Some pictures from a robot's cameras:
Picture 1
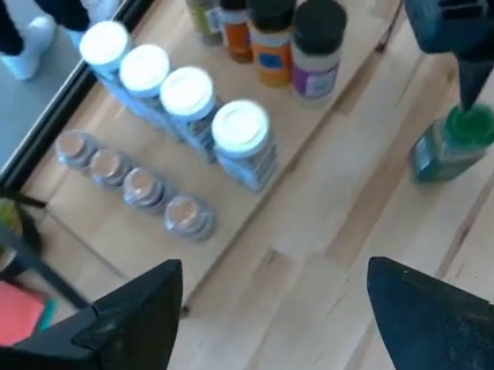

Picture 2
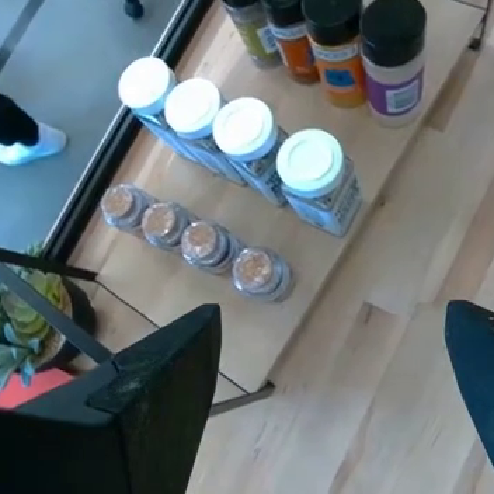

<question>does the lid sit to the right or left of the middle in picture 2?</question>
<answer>Right.</answer>
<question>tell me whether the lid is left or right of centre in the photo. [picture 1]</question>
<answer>Right.</answer>
